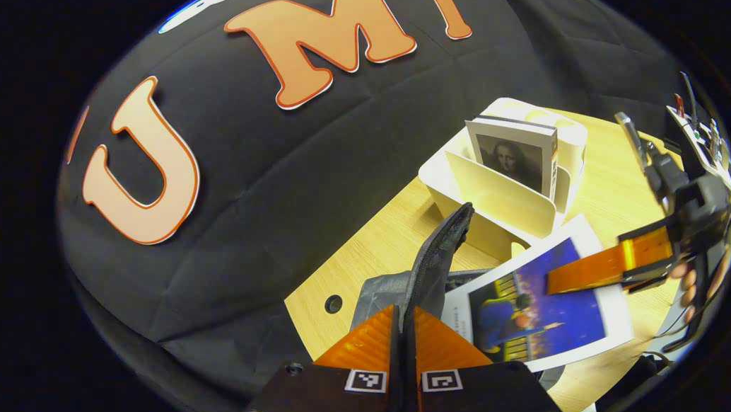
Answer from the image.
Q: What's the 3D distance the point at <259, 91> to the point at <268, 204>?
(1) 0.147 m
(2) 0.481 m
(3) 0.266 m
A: 3
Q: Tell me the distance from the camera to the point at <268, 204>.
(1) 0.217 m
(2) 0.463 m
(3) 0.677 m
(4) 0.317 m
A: 2
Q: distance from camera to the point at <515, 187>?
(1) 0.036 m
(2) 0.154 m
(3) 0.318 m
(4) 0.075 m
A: 3
